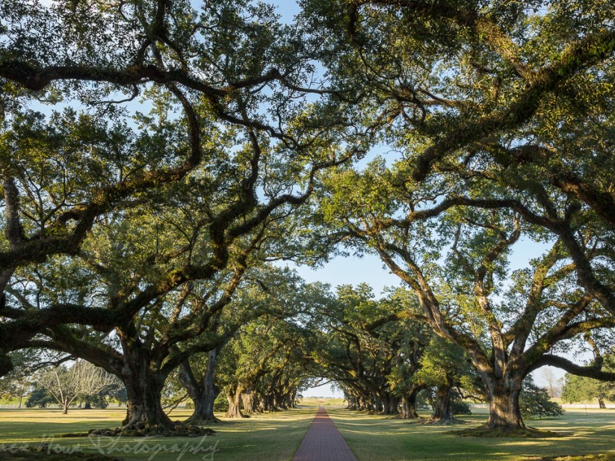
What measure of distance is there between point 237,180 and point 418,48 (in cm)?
676

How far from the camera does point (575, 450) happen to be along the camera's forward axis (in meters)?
13.9

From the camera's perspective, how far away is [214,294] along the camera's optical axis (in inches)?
971

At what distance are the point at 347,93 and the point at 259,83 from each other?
86.3 inches

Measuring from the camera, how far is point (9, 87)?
35.0 ft

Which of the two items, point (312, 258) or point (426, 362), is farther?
point (426, 362)

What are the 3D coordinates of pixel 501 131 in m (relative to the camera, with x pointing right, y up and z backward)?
(4.51, 2.31, -10.36)

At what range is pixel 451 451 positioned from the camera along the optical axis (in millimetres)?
14124

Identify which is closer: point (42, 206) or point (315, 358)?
point (42, 206)

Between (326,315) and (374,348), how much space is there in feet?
50.7

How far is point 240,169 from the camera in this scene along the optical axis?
14709 millimetres

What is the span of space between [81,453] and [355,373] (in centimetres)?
3578

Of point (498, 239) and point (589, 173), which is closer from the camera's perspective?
point (589, 173)

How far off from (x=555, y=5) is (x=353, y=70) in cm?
443

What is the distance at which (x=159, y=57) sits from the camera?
10365mm

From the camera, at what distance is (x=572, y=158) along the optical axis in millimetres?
10362

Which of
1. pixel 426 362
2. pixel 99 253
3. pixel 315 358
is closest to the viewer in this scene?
pixel 99 253

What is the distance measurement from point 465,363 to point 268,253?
1885 centimetres

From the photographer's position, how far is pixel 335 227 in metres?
20.0

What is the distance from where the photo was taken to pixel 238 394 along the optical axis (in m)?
42.4

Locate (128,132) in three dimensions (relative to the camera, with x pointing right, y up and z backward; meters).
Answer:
(-4.41, 2.42, -11.45)

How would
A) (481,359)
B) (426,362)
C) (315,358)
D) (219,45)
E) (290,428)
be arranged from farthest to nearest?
(315,358) → (426,362) → (290,428) → (481,359) → (219,45)

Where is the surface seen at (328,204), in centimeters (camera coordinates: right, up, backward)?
(75, 92, -1602)
